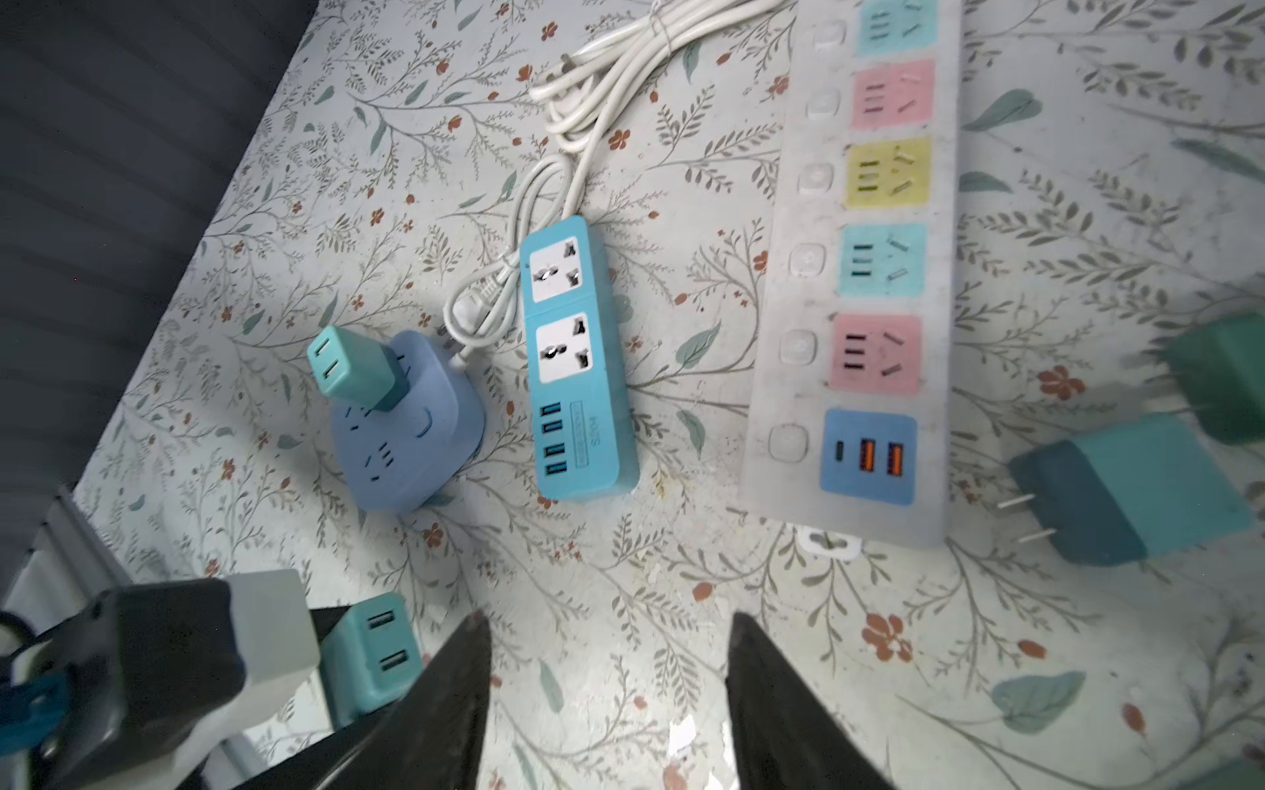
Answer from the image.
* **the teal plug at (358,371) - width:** 42 mm
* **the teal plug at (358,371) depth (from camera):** 261 mm
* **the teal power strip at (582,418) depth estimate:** 240 mm
